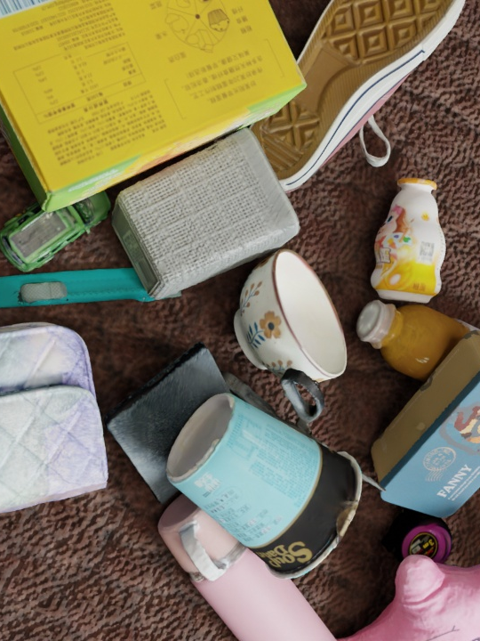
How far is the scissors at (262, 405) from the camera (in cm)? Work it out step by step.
Edge pixels: (222, 376), (379, 490)
Actual span parallel to the image plane ≈ 16.1 cm
Span in the image = sqrt((379 - 222)^2 + (490 - 376)^2) = 194 px
Focal length ≈ 820 px
Depth = focal length * actual span / span in the image = 820 * 16.1 / 194 = 68.1 cm
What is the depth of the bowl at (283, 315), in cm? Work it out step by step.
Edge pixels: (282, 249), (281, 375)
Actual span parallel to the image plane ≈ 10.5 cm
Span in the image = sqrt((282 - 281)^2 + (375 - 249)^2) = 126 px
Depth = focal length * actual span / span in the image = 820 * 10.5 / 126 = 68.3 cm
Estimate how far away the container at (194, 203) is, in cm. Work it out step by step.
Edge pixels: (127, 255), (277, 179)
Actual span parallel to the image plane ≈ 13.1 cm
Span in the image = sqrt((277 - 127)^2 + (255 - 179)^2) = 168 px
Depth = focal length * actual span / span in the image = 820 * 13.1 / 168 = 63.9 cm
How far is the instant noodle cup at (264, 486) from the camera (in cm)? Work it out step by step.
Edge pixels: (173, 442), (345, 531)
Actual span parallel to the image plane ≈ 14.8 cm
Span in the image = sqrt((345 - 173)^2 + (531 - 442)^2) = 194 px
Depth = focal length * actual span / span in the image = 820 * 14.8 / 194 = 62.6 cm
